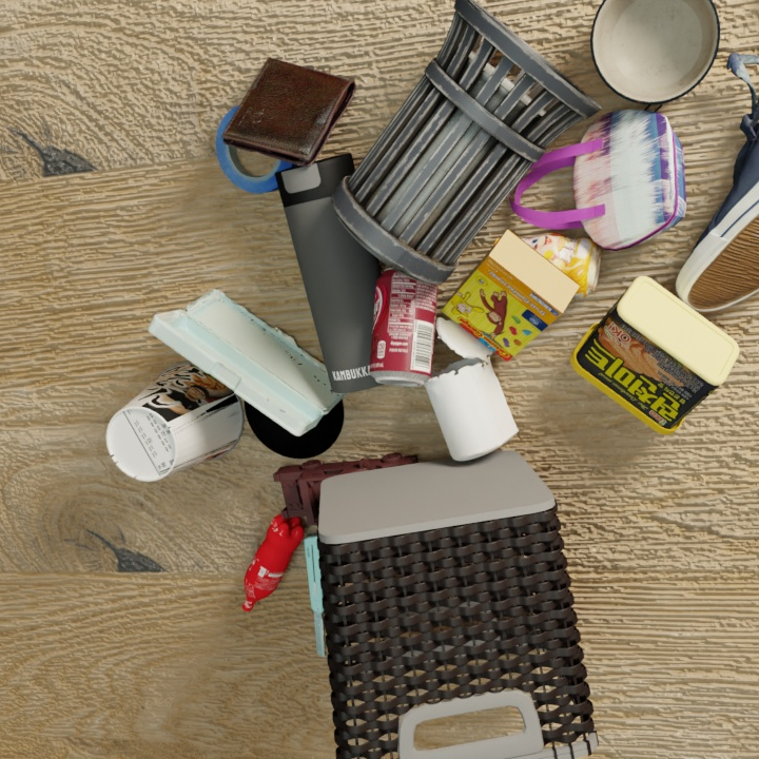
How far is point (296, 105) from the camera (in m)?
0.966
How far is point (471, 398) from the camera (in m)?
0.986
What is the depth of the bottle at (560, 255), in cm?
98.1
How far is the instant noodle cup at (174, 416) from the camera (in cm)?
109.9
